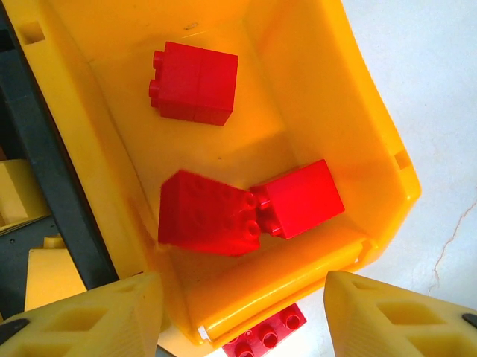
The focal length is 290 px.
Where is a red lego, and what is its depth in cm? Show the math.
Location: (297, 201)
Endpoints: (285, 174), (307, 230)
Span in the image = √((307 - 285)² + (230 - 174)²) = 60 px
Real span ≈ 3.2 cm
Depth = focal length · real span / span in the image = 290 · 3.2 / 60 = 15.5 cm
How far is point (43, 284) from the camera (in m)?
0.128
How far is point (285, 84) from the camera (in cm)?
17.3
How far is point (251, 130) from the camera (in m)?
0.184
